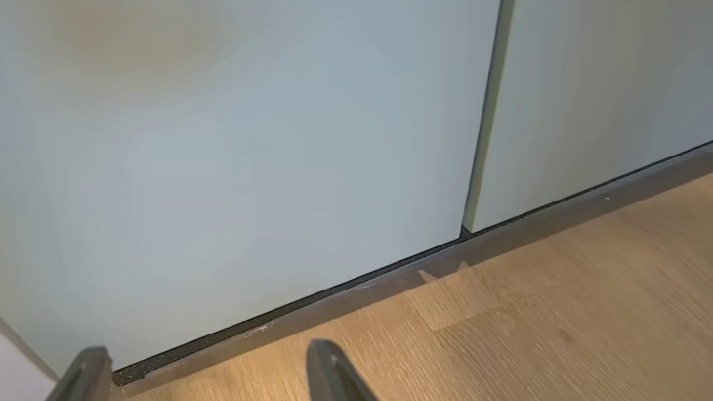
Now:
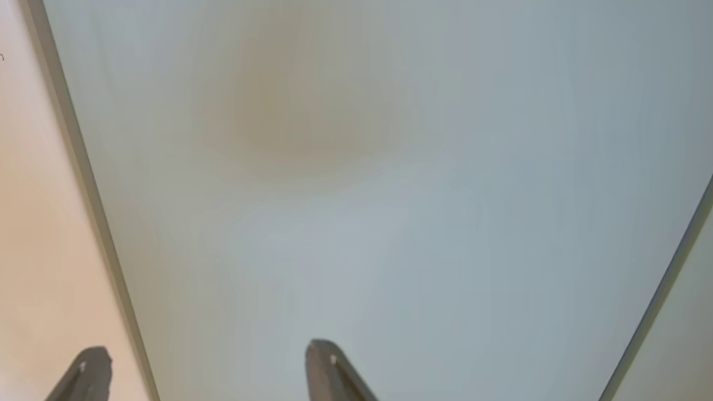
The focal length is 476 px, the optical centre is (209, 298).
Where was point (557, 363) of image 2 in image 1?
[414, 160]
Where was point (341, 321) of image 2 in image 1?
[166, 179]
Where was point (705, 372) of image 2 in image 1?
[565, 127]
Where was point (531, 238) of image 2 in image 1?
[337, 12]
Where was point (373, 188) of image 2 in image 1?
out of view
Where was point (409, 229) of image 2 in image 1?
[193, 38]
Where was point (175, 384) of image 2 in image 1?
[21, 311]
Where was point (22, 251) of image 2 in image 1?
out of view
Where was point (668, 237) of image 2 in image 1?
out of view
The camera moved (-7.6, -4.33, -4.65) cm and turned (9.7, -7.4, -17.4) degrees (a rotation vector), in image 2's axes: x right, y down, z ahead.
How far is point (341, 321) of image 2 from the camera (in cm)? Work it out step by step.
In image 1: (166, 179)
Lens distortion: small
Without the rotation = (166, 179) rotated by (-9.7, 7.4, 17.4) degrees = (252, 263)
Shift in x = 252 − 341 = -89 px
Pixels from centre = 252 − 209 = 43 px
Depth = (focal length × move right − pixels from centre × move ahead) ÷ shift = (476 × (-7.6) − 43 × (-4.65)) ÷ (-89) = (-3617.6 − (-199.95)) ÷ (-89) = -3417.65 ÷ (-89) = 38.4 cm
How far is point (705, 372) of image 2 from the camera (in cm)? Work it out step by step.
In image 1: (565, 127)
Lens distortion: too large to triangulate
Depth by eye ≈ 39.8 cm
